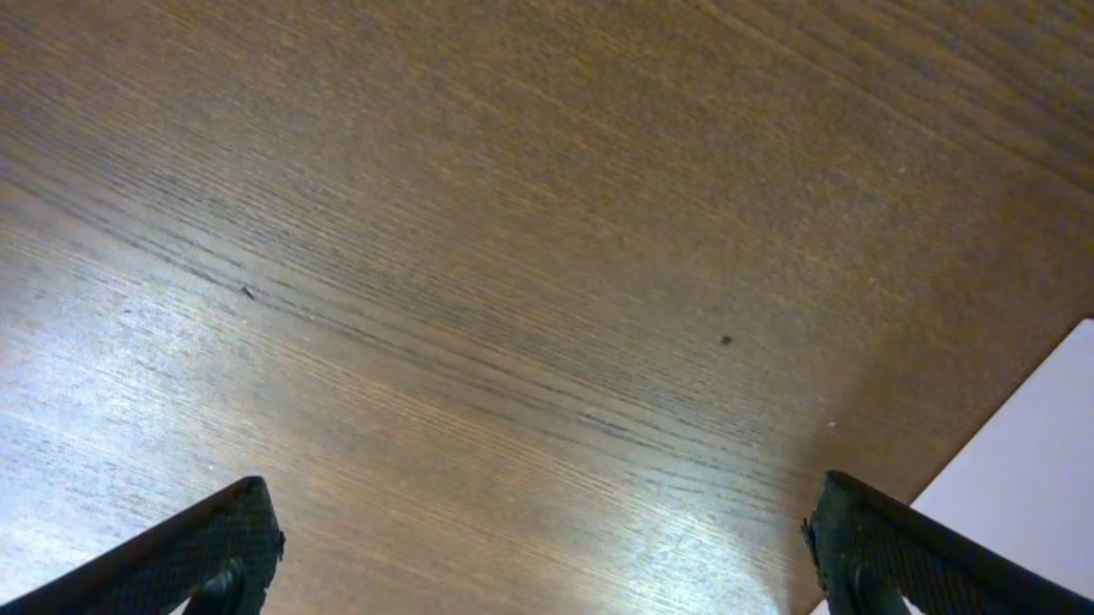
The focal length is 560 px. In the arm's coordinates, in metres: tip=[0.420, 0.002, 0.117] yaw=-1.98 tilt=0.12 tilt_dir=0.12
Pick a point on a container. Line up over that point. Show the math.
Container: pixel (1046, 465)
Where the gripper would land: (568, 285)
Gap right in the image ≈ 0.198 m
Gap up in the image ≈ -0.072 m
Image right, in the arm's axes = (cos(yaw), sin(yaw)) = (cos(-1.98), sin(-1.98)) = (-0.398, -0.917)
Image up, in the arm's axes = (-sin(yaw), cos(yaw)) = (0.917, -0.398)
Move = gap right * image right + gap up * image up = 0.198 * (-0.398, -0.917) + (-0.072) * (0.917, -0.398) = (-0.145, -0.153) m
Target = tip + move = (0.420, 0.002) + (-0.145, -0.153) = (0.275, -0.151) m
Distance to move = sqrt((-0.145)^2 + (-0.153)^2) = 0.211 m
Lined up to begin with (within 0.02 m)? 0.211 >= 0.02, so no
